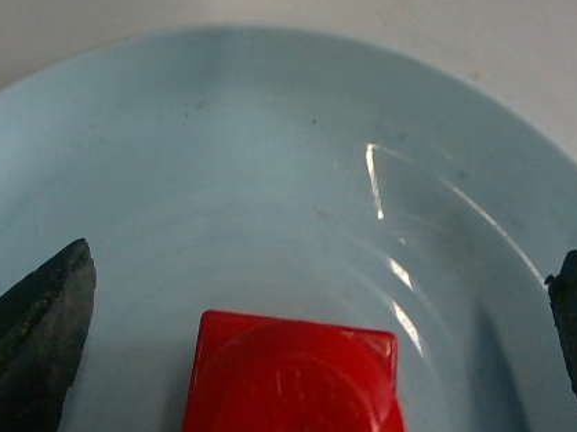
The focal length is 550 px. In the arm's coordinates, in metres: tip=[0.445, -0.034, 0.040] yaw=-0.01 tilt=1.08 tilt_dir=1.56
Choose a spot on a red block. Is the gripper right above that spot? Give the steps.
Red block: at (282, 387)
Spot straight below the gripper: (317, 296)
Error right in the image ≈ -0.008 m
Error up in the image ≈ -0.024 m
Image right, in the arm's axes = (cos(yaw), sin(yaw)) = (cos(-0.01), sin(-0.01)) = (1.000, -0.010)
Image up, in the arm's axes = (-sin(yaw), cos(yaw)) = (0.010, 1.000)
Move = error right × image right + error up × image up = -0.008 × (1.000, -0.010) + (-0.024) × (0.010, 1.000) = (-0.008, -0.024) m
Target = tip + move = (0.445, -0.034) + (-0.008, -0.024) = (0.437, -0.058) m
Length of the move = √((-0.008)² + (-0.024)²) = 0.025 m
Lined up (within 0.02 m)? 0.025 ≥ 0.02, so no
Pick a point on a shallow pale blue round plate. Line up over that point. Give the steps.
Shallow pale blue round plate: at (282, 173)
Spot straight below the gripper: (317, 296)
Error right in the image ≈ -0.008 m
Error up in the image ≈ 0.029 m
Image right, in the arm's axes = (cos(yaw), sin(yaw)) = (cos(-0.01), sin(-0.01)) = (1.000, -0.010)
Image up, in the arm's axes = (-sin(yaw), cos(yaw)) = (0.010, 1.000)
Move = error right × image right + error up × image up = -0.008 × (1.000, -0.010) + 0.029 × (0.010, 1.000) = (-0.008, 0.029) m
Target = tip + move = (0.445, -0.034) + (-0.008, 0.029) = (0.437, -0.005) m
Length of the move = √((-0.008)² + 0.029²) = 0.030 m
Lined up before moving (within 0.02 m)? 0.030 ≥ 0.02, so no
